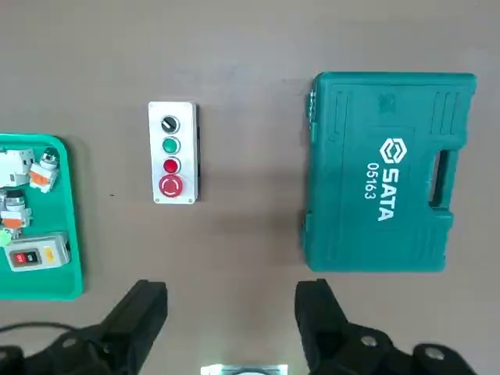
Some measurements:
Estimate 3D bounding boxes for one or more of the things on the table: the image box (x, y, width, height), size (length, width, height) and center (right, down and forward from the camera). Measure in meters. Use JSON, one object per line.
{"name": "green plastic toolbox", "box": [302, 73, 174, 199], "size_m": [0.334, 0.262, 0.075], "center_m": [0.229, -0.022, 0.537]}

